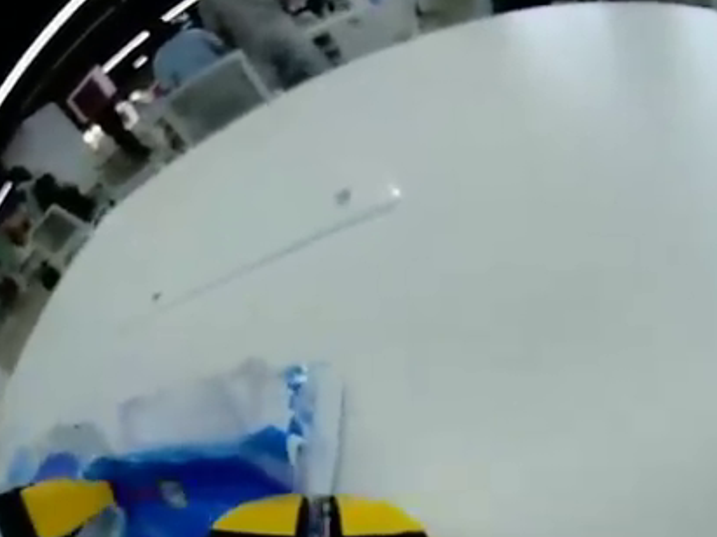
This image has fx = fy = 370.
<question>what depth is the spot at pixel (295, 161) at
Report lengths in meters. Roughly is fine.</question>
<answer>The camera is 0.39 m from the spot at pixel (295, 161).</answer>
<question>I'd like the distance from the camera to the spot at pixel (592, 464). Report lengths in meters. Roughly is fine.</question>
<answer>The depth is 0.10 m.</answer>
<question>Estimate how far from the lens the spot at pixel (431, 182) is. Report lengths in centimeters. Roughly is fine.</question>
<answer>Looks like 25 cm.</answer>
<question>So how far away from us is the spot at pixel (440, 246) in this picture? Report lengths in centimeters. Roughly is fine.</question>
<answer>About 21 cm.</answer>
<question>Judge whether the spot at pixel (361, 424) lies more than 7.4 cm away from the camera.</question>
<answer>yep</answer>
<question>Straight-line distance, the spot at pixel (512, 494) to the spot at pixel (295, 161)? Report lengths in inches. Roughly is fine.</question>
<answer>About 14 in.</answer>
